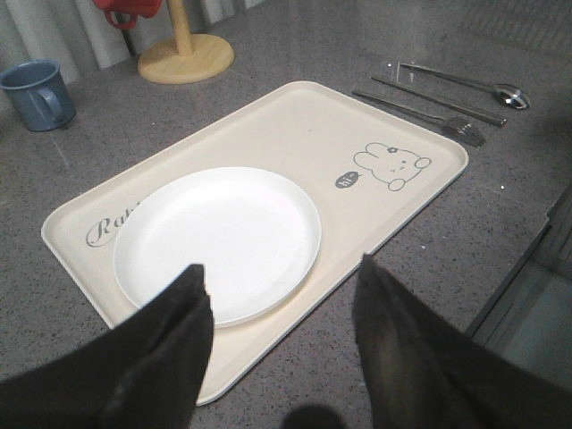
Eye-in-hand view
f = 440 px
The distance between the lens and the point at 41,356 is 34.0 centimetres.
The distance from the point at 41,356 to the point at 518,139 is 50.1 centimetres.
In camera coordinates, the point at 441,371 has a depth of 7.1 centimetres.
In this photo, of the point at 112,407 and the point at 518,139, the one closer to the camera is the point at 112,407.
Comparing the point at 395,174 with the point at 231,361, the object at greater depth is the point at 395,174.
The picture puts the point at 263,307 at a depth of 34.4 centimetres.
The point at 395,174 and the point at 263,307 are 20.5 centimetres apart.
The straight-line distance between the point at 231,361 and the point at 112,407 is 27.9 centimetres.
